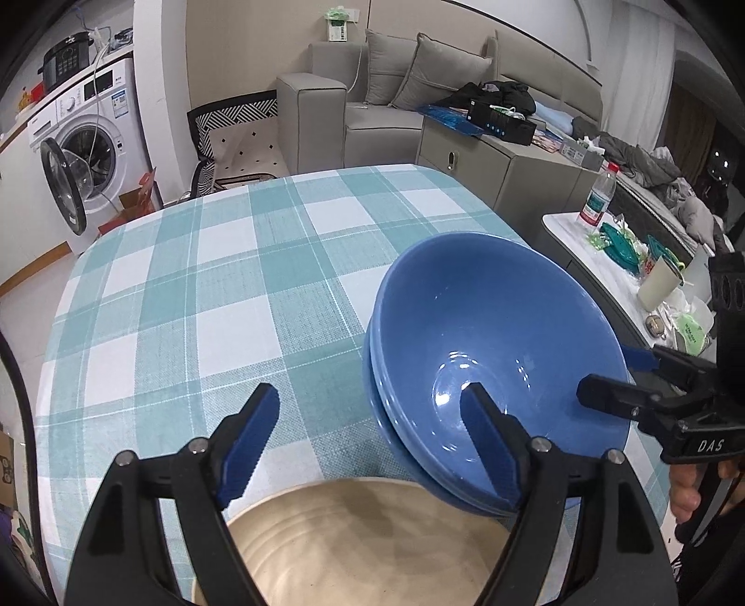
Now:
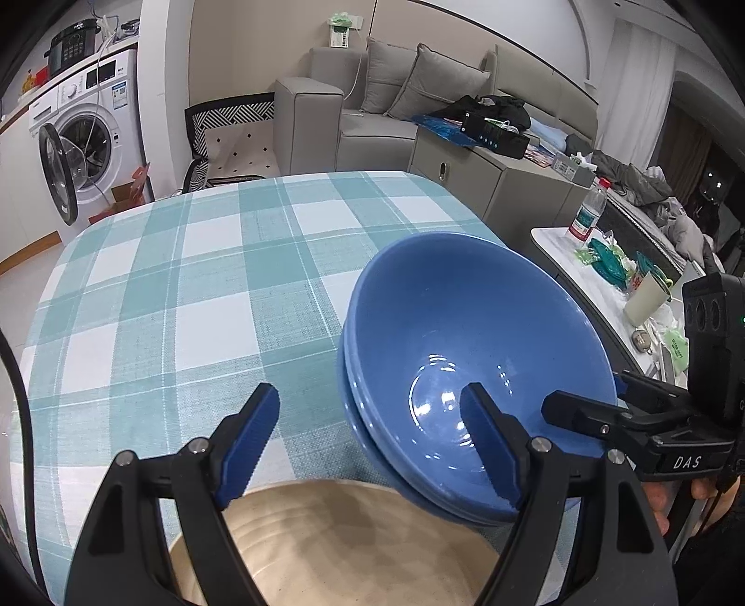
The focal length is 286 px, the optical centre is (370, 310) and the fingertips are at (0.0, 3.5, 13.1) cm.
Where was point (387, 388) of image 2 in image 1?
[411, 385]
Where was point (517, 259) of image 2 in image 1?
[531, 255]
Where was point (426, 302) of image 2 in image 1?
[445, 301]
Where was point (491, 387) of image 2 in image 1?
[506, 383]
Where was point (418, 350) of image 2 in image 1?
[439, 348]
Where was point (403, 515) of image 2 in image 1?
[427, 508]
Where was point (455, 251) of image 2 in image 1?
[475, 251]
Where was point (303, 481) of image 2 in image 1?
[331, 479]
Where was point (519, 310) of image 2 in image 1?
[535, 305]
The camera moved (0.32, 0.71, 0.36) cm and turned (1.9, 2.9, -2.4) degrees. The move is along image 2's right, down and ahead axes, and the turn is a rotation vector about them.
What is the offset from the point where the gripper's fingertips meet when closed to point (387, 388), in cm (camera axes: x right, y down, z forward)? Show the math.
Match in image 1: (411, 385)
Lens distortion: small
Without the rotation = (411, 385) rotated by (-1.9, -2.9, 2.4) degrees = (393, 396)
Shift in y = 396 - 388 = 8 px, too small to triangulate
Estimated depth ≈ 14.7 cm
Right of the camera = (x - centre x) * depth / focal length = (387 - 370) * 14.7 / 286 = 0.9 cm
Down from the camera = (y - centre y) * depth / focal length = (388 - 310) * 14.7 / 286 = 4.0 cm
From the fingertips = (right, down, depth) - fingertips = (0.9, 4.0, 14.7) - (0.0, 3.5, 13.1) = (0.9, 0.5, 1.6) cm
Between the fingers? maybe
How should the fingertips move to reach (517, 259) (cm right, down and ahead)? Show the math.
Match in image 1: (531, 255)
Lens distortion: significant, but it mostly cancels in the depth
Without the rotation = (531, 255) rotated by (-1.9, -2.9, 2.4) degrees = (514, 272)
Shift in y = 272 - 259 = 13 px
Pixels from centre = 272 - 310 = -38 px
Depth = (focal length * move down - pixels from centre * move ahead) / shift = (286 * 0.71 - (-38) * 0.36) / 13 = (203.06 - (-13.68)) / 13 = 216.74 / 13 = 16.7 cm
Right of the camera ≈ 9.6 cm
Down from the camera ≈ -3.3 cm
From the fingertips = (right, down, depth) - fingertips = (9.6, -3.3, 16.7) - (0.0, 3.5, 13.1) = (9.6, -6.8, 3.6) cm
Between the fingers? no
